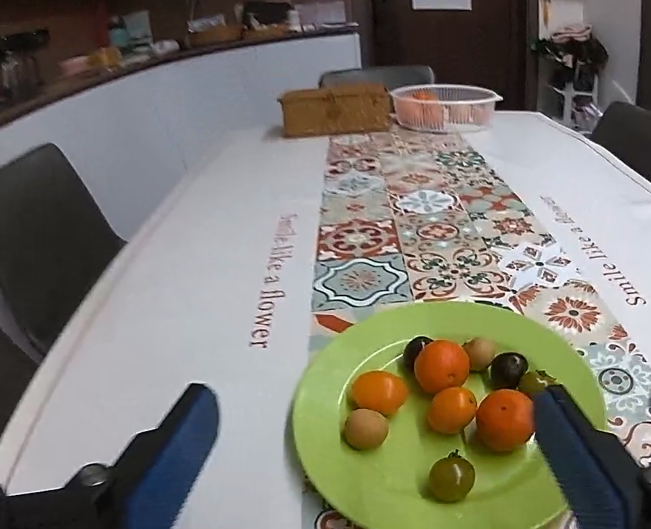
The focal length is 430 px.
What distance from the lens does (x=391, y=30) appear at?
6.781 feet

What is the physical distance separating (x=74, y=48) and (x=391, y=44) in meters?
1.650

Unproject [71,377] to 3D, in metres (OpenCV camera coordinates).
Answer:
(-0.259, 0.111, 0.367)

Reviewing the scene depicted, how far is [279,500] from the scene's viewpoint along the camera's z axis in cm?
24.6

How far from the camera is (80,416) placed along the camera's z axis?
12.71 inches

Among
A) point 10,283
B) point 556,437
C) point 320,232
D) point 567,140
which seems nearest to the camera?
point 556,437

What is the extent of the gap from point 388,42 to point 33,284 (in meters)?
2.065

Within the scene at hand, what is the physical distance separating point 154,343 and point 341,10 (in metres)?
1.942

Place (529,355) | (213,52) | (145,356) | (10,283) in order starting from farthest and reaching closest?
(213,52) → (10,283) → (145,356) → (529,355)

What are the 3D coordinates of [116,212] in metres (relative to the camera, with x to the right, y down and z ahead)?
(-0.717, -0.177, 1.332)

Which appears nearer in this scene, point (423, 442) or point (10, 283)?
point (423, 442)

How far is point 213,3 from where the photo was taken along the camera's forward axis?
1826 mm

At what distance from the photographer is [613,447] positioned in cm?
7.3

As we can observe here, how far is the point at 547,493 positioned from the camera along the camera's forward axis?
20.0 cm

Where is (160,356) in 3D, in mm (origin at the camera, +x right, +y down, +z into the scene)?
(-160, 87, 384)

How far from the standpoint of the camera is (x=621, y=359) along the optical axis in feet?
0.967

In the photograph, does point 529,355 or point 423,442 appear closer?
point 423,442

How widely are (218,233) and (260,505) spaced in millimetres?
414

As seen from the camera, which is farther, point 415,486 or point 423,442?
point 423,442

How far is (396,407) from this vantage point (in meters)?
0.280

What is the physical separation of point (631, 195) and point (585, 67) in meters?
1.578

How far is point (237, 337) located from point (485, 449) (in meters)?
0.244

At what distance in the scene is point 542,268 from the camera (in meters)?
0.424
